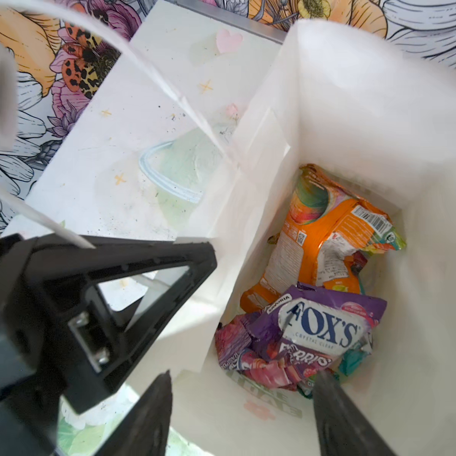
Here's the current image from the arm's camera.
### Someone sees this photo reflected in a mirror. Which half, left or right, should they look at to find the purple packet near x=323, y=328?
left

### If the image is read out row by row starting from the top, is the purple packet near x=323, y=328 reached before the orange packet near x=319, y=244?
no

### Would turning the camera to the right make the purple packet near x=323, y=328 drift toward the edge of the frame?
no

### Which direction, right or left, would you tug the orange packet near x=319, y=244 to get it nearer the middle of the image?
left

